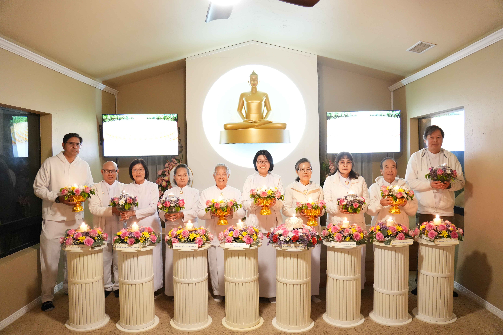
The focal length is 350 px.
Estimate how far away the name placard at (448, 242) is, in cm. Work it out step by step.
Endpoints: (433, 241), (458, 241)
Actual span: about 22.4 cm
Span in pixels = 458 - 433 = 25 px
Depth = focal length * actual span / span in pixels = 350 * 22.4 / 25 = 313.6 cm
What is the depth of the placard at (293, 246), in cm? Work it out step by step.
Endpoints: (280, 248), (305, 248)
Actual span: about 20.9 cm
Span in pixels = 305 - 280 = 25 px
Depth = focal length * actual span / span in pixels = 350 * 20.9 / 25 = 292.6 cm
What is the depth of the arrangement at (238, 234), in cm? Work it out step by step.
Endpoints: (219, 232), (263, 237)
Actual span: about 40.9 cm
Span in pixels = sqrt((263 - 219)^2 + (237 - 232)^2) = 44 px
Depth = focal length * actual span / span in pixels = 350 * 40.9 / 44 = 325.3 cm
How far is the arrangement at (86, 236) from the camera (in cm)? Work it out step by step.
Endpoints: (61, 236), (107, 239)
Actual span: about 42.6 cm
Span in pixels = sqrt((107 - 61)^2 + (239 - 236)^2) = 46 px
Depth = focal length * actual span / span in pixels = 350 * 42.6 / 46 = 324.1 cm
